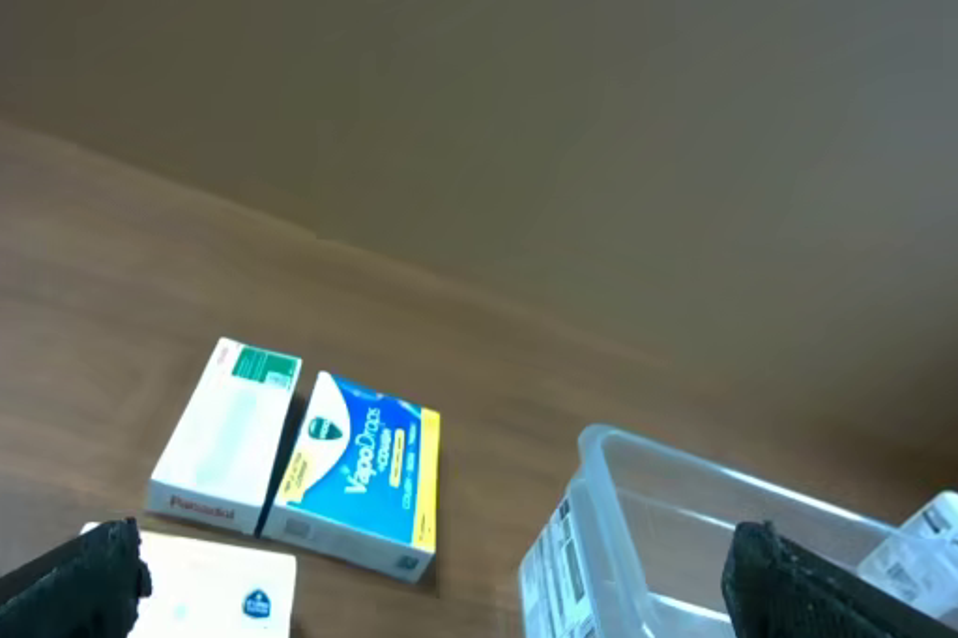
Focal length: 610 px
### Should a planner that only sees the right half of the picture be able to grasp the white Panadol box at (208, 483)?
No

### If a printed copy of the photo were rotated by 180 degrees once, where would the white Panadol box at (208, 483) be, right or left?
Right

